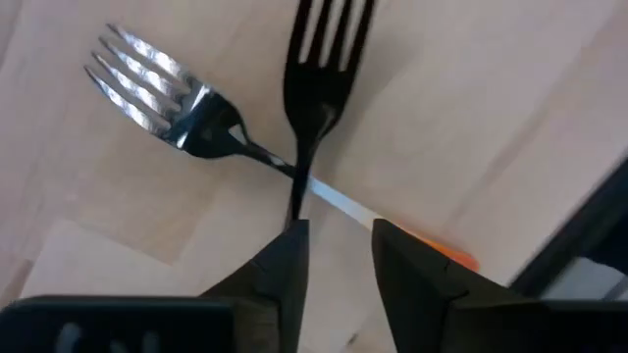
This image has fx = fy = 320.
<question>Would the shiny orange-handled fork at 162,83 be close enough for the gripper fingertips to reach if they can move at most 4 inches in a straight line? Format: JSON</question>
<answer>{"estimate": true}</answer>
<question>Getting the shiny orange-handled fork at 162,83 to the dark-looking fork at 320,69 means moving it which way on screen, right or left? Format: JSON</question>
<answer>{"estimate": "right"}</answer>
